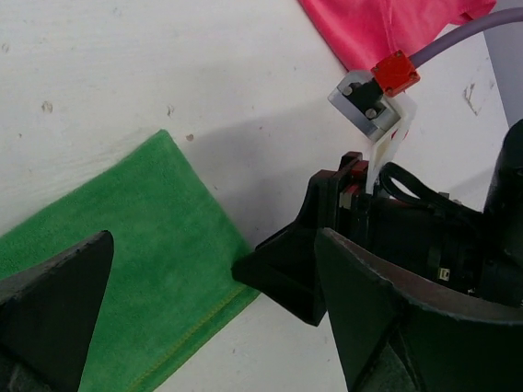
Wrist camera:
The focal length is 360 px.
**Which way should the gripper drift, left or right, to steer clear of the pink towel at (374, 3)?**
left

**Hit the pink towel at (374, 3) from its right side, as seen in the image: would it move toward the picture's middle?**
yes

